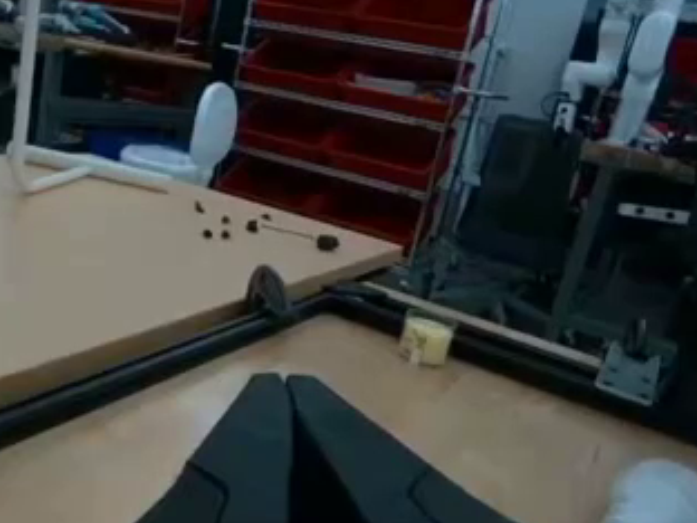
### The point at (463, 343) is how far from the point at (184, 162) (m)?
2.25 m

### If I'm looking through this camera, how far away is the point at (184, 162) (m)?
2.83 m

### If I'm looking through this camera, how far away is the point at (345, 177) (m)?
3.22 m

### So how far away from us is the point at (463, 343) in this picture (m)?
0.78 m

